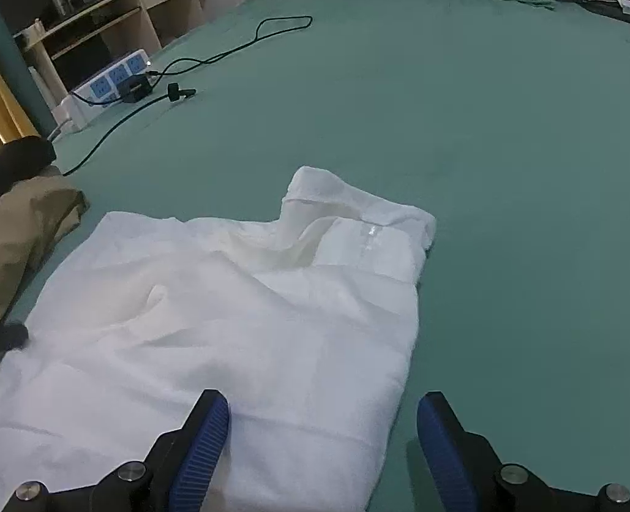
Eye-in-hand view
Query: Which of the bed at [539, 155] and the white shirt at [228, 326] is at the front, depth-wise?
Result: the white shirt
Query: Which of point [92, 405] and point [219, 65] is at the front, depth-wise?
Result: point [92, 405]
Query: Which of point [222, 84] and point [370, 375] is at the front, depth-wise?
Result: point [370, 375]
